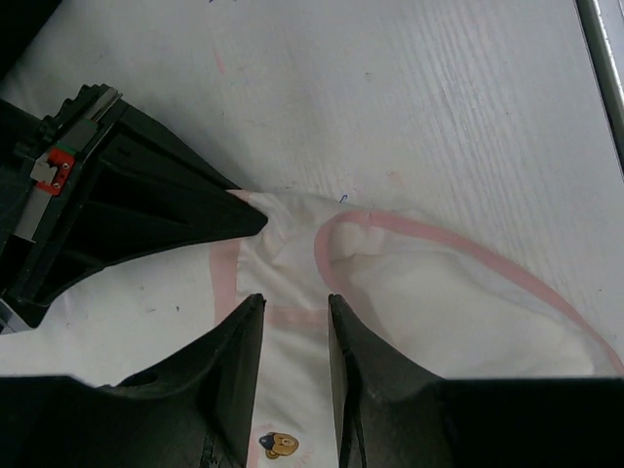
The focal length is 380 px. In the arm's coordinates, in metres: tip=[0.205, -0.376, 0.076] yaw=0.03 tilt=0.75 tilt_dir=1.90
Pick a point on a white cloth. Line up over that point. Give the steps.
White cloth: pixel (292, 273)
Spot straight below the gripper: (332, 267)
Gap right in the image ≈ -0.022 m
Gap up in the image ≈ -0.004 m
Image right, in the arm's axes = (cos(yaw), sin(yaw)) = (cos(0.03), sin(0.03)) = (1.000, 0.030)
Image up, in the arm's axes = (-sin(yaw), cos(yaw)) = (-0.030, 1.000)
Move = gap right × image right + gap up × image up = -0.022 × (1.000, 0.030) + (-0.004) × (-0.030, 1.000) = (-0.022, -0.005) m
Target = tip + move = (0.205, -0.376) + (-0.022, -0.005) = (0.183, -0.381) m
Length of the move = √((-0.022)² + (-0.005)²) = 0.023 m
Lined up before the move (within 0.02 m)? 0.023 ≥ 0.02, so no
